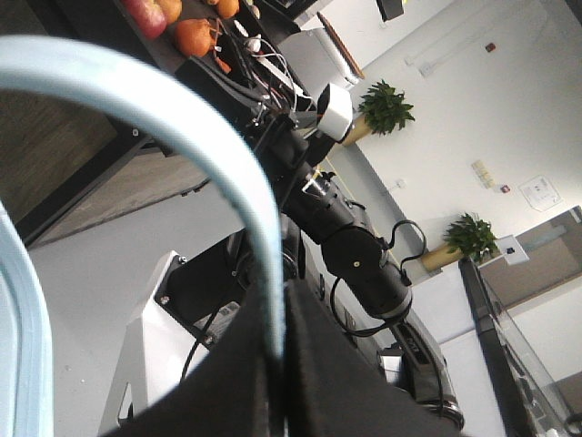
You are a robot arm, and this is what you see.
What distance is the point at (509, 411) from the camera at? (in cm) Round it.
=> 168cm.
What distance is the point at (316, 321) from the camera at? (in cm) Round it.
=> 9cm.
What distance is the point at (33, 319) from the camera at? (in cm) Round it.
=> 24cm.
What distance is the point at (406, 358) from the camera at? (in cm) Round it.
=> 57cm.
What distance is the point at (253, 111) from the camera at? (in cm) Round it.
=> 42cm.
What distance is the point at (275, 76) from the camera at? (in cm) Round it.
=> 183cm.
